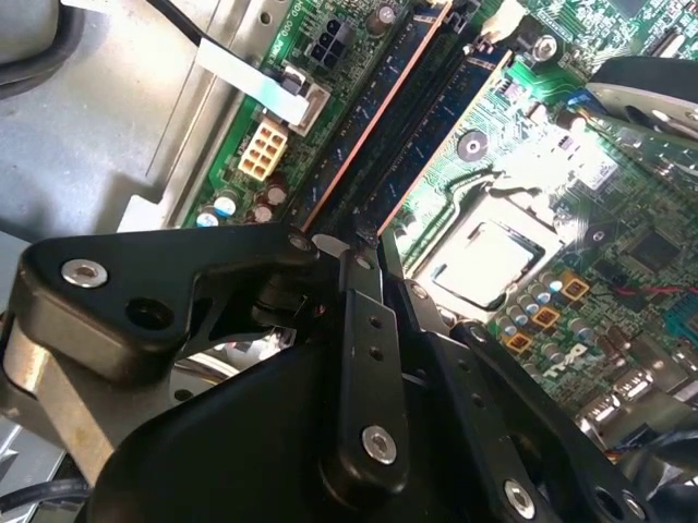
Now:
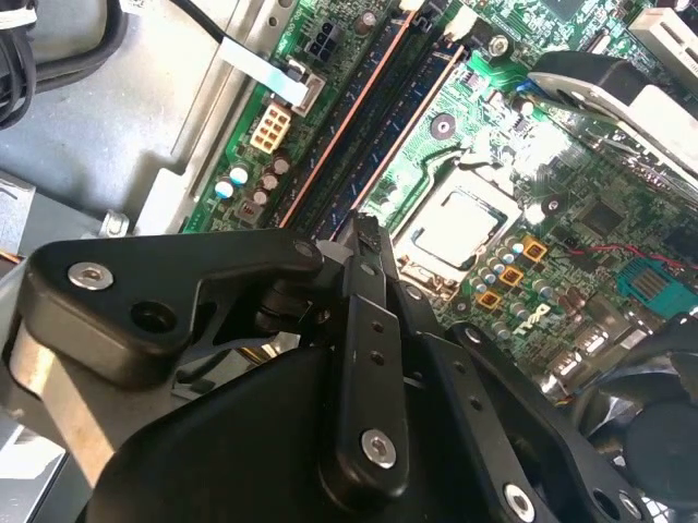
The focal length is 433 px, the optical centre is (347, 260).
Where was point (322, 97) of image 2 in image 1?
[326, 111]
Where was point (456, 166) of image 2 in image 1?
[487, 192]
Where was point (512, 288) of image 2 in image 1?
[544, 328]
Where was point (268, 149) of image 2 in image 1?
[260, 176]
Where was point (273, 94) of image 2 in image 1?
[265, 109]
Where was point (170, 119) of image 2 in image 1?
[143, 136]
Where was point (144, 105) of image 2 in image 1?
[111, 119]
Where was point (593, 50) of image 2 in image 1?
[662, 54]
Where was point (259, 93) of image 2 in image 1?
[248, 107]
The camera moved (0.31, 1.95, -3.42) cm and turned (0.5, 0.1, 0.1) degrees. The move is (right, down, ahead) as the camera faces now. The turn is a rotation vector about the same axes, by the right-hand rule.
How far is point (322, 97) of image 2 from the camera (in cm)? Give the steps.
Same point in image 1: (326, 111)
Lens distortion: small
Corrected for the turn = (326, 111) rotated by (-0.5, -0.1, -0.1) degrees = (325, 115)
Shift in y = 115 − 97 = 18 px
Pixels from centre = 115 − 260 = -145 px
Depth = (focal length × move down − pixels from centre × move ahead) ÷ shift = (433 × 1.95 − (-145) × (-3.42)) ÷ 18 = (844.35 − 495.9) ÷ 18 = 348.45 ÷ 18 = 19.4 cm
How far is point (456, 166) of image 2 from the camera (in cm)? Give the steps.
Same point in image 1: (487, 192)
Lens distortion: small
Corrected for the turn = (487, 192) rotated by (-0.5, -0.1, -0.1) degrees = (486, 196)
Shift in x = 486 − 456 = 30 px
Pixels from centre = 486 − 347 = 139 px
Depth = (focal length × move right − pixels from centre × move ahead) ÷ shift = (433 × 0.31 − 139 × (-3.42)) ÷ 30 = (134.23 − (-475.38)) ÷ 30 = 609.61 ÷ 30 = 20.3 cm
